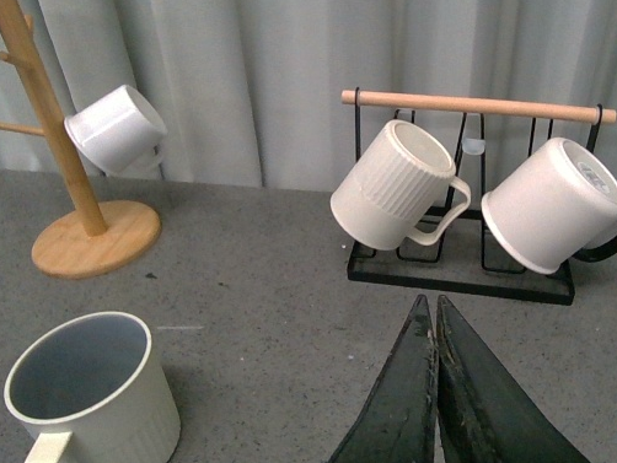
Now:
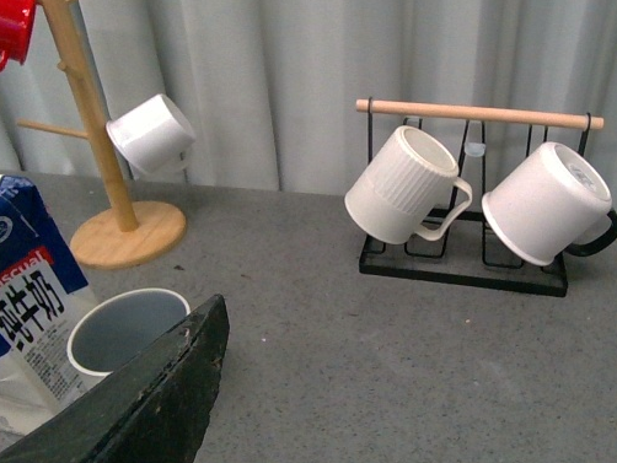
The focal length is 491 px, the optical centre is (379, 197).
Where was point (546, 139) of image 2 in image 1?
[551, 132]
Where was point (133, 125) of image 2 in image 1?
[94, 121]
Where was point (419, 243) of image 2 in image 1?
[413, 247]
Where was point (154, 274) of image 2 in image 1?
[123, 283]
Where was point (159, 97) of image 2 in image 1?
[123, 89]
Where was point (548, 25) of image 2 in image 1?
[553, 6]
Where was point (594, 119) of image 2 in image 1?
[605, 112]
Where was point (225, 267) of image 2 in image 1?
[201, 274]
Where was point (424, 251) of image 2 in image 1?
[418, 255]
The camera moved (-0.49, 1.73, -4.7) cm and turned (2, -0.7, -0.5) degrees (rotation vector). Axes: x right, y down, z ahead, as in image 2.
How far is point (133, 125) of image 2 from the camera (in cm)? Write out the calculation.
In image 1: (94, 121)
Lens distortion: small
With the camera's turn undone = (94, 121) rotated by (-2, 0.7, 0.5) degrees = (104, 137)
Disparity in x = 104 − 133 = -29 px
Pixels from centre = 104 − 379 = -275 px
Depth = (focal length × move right − pixels from centre × move ahead) ÷ disparity = (491 × (-0.49) − (-275) × (-4.7)) ÷ (-29) = (-240.59 − 1292.5) ÷ (-29) = -1533.09 ÷ (-29) = 52.9 cm
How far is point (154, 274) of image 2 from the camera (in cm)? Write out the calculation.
In image 1: (123, 283)
Lens distortion: small
With the camera's turn undone = (123, 283) rotated by (-2, 0.7, 0.5) degrees = (128, 298)
Disparity in x = 128 − 154 = -26 px
Pixels from centre = 128 − 379 = -251 px
Depth = (focal length × move right − pixels from centre × move ahead) ÷ disparity = (491 × (-0.49) − (-251) × (-4.7)) ÷ (-26) = (-240.59 − 1179.7) ÷ (-26) = -1420.29 ÷ (-26) = 54.6 cm
